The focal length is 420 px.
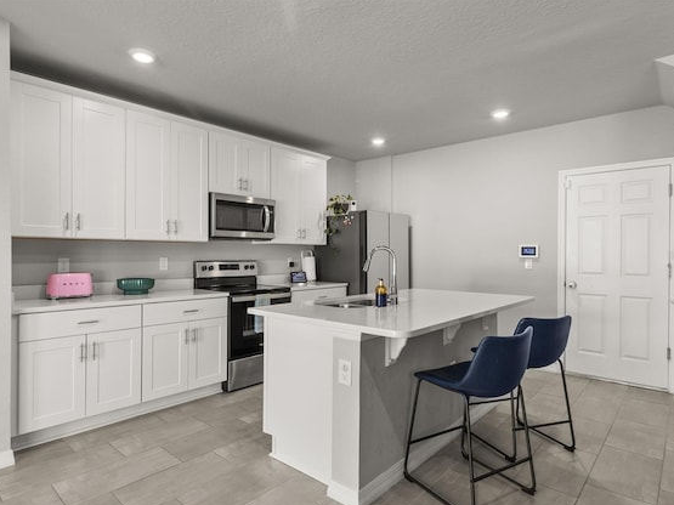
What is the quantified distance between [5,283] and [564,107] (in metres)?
4.42

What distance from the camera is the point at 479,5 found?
2240 millimetres

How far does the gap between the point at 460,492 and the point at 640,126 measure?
361cm

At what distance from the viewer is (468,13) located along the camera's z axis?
7.59 ft

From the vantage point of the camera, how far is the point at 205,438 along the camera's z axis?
2709 mm

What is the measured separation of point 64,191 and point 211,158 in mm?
1276

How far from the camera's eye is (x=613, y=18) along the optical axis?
2.40 m

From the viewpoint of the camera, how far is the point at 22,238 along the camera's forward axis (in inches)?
115

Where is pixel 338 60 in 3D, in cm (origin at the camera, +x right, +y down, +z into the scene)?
(1, -130, 285)

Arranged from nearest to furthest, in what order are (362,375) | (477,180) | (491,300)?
1. (362,375)
2. (491,300)
3. (477,180)

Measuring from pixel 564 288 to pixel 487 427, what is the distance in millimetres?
1983

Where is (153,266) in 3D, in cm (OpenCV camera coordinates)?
(-167, 13, 376)

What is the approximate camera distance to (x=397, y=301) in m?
2.88

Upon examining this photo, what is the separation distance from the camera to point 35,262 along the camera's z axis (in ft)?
9.97

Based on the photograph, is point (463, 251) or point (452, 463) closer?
point (452, 463)

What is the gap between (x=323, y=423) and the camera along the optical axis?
2.19 m

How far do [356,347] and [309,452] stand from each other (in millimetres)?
726

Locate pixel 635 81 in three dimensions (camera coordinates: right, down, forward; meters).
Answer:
(2.27, -1.30, 3.28)

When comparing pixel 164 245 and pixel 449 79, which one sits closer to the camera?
pixel 449 79

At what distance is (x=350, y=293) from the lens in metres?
4.89

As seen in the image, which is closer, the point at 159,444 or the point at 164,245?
the point at 159,444

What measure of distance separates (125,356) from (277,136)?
9.38 feet

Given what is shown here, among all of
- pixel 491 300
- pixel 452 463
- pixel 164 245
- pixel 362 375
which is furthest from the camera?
pixel 164 245
